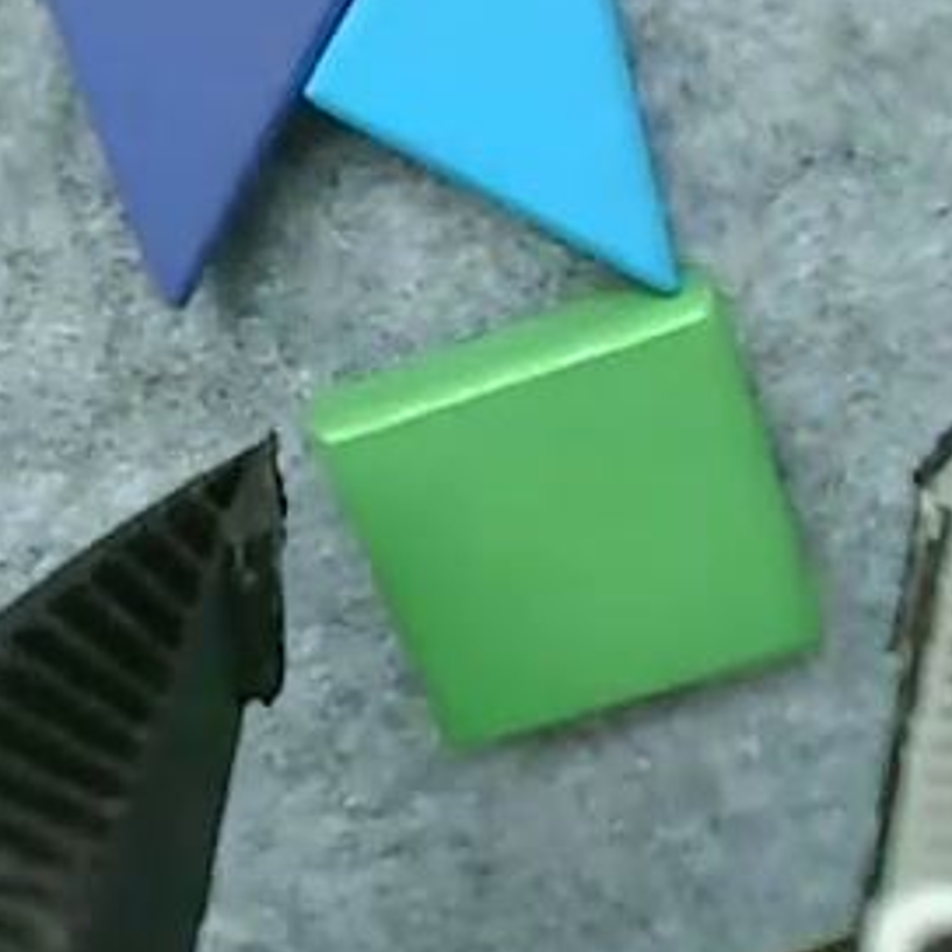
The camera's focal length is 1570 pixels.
[request] Could you tell me whether the green square would fit into a gap 3.2 in wide?
[A] Yes
[B] No
[reply] [A]
[request] Next, the distance between the green square @ (x=561, y=488) and the light blue triangle @ (x=477, y=50).
[A] 3.4 in
[B] 2.3 in
[C] 1.5 in
[reply] [C]
